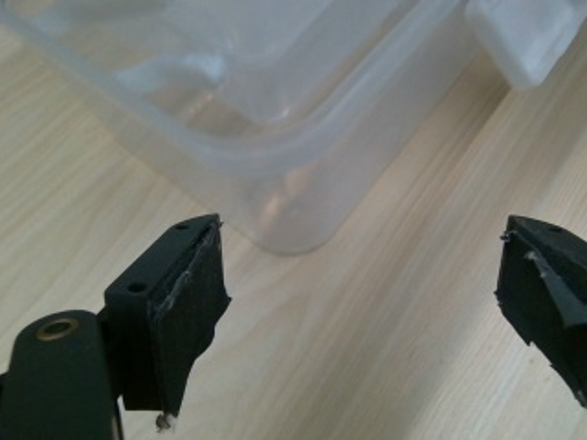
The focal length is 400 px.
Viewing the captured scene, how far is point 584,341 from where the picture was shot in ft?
0.219

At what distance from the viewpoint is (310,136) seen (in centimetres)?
13.6

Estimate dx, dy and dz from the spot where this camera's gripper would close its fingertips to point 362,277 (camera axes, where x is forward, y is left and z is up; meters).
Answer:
(0.093, -0.017, -0.023)

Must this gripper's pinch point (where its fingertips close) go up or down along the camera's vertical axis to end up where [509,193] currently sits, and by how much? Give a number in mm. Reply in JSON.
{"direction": "up", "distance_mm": 23}

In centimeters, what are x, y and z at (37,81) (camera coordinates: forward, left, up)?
(30.2, 18.4, 10.0)

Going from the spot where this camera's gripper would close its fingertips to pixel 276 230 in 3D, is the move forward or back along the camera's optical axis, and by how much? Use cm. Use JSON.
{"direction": "forward", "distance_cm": 8.8}

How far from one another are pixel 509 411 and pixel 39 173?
0.971 ft

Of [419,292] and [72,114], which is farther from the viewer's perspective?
[72,114]

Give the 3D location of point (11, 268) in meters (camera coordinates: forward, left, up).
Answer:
(0.235, 0.157, -0.027)

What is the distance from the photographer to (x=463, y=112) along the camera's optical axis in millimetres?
244

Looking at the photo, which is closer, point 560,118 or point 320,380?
point 320,380

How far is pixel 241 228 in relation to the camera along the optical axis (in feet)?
0.721

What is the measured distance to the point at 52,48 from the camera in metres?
0.183

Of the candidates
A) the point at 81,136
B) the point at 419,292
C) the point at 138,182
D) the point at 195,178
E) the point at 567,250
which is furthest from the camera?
the point at 81,136

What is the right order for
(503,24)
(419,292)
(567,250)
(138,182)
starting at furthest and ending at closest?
(138,182), (419,292), (503,24), (567,250)

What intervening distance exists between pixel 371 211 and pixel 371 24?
15.5 centimetres

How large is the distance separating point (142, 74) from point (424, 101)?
0.626 ft

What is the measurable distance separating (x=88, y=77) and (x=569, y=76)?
279 millimetres

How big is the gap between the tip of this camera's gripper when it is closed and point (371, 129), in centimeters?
9.8

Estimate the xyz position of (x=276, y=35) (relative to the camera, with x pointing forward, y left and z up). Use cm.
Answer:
(29.0, 1.2, 13.4)

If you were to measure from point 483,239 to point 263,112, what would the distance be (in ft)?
0.514

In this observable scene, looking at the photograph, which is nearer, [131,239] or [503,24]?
[503,24]

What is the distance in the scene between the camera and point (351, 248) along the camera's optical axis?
213 mm

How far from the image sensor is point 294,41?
288 mm

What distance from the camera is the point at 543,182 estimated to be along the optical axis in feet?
0.708

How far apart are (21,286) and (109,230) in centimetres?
5.3

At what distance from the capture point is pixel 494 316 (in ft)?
0.617
